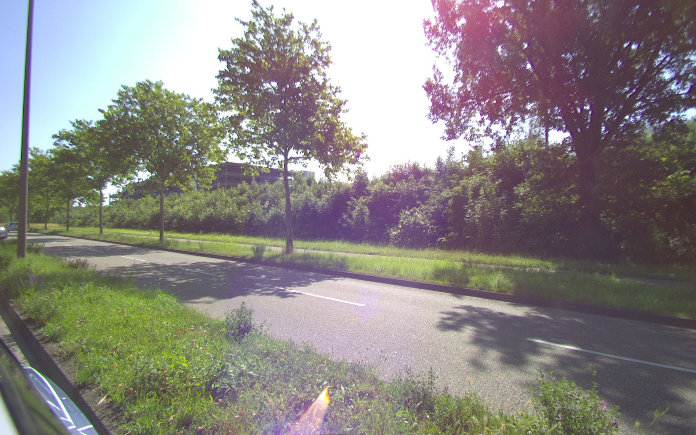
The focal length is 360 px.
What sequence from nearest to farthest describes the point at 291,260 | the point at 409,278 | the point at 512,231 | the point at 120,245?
the point at 409,278, the point at 291,260, the point at 512,231, the point at 120,245

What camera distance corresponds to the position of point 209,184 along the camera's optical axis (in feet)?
94.5

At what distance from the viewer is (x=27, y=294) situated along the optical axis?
6123mm

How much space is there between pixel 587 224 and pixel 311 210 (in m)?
20.8

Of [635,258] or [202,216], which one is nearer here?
[635,258]

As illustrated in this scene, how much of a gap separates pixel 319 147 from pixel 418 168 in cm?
1957

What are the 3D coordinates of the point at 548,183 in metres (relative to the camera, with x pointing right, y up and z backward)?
(9.97, 1.55, -17.49)

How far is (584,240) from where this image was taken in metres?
17.9

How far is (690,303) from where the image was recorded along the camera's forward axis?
712cm

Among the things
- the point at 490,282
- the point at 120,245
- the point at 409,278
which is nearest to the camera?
the point at 490,282

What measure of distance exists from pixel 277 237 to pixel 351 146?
57.4ft

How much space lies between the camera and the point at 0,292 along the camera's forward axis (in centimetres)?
689

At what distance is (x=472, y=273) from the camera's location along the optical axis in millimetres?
9805

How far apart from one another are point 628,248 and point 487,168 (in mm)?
9636

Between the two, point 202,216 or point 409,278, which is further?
point 202,216

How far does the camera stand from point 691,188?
15232 mm

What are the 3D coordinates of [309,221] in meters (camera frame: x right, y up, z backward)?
(-2.95, -0.47, -31.65)

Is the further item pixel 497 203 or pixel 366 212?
pixel 366 212

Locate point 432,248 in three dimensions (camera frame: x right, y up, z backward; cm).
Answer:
(559, -194, -2256)

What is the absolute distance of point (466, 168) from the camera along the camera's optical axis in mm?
28848

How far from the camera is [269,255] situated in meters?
16.3

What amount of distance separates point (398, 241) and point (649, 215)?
13443 millimetres

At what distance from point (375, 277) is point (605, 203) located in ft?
40.3
